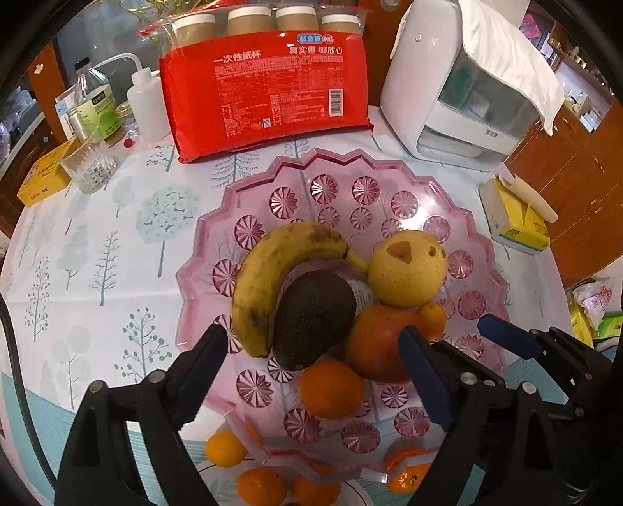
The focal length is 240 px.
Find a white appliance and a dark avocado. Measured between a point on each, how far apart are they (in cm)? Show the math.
White appliance: pixel (451, 113), depth ~ 23.0 cm
Dark avocado: pixel (314, 317), depth ~ 16.0 cm
Difference in the image plane ~ 29.8 cm
Depth difference = 23.0 - 16.0 = 7.0 cm
Straight-line distance = sqrt(difference in the image plane**2 + depth difference**2) = sqrt(29.8**2 + 7.0**2) = 30.6 cm
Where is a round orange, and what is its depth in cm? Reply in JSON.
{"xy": [331, 390], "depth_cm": 13.4}
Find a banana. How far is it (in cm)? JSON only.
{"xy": [291, 245], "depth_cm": 18.0}
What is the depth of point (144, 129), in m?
0.273
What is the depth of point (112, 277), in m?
0.201
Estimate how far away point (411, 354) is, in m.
0.097
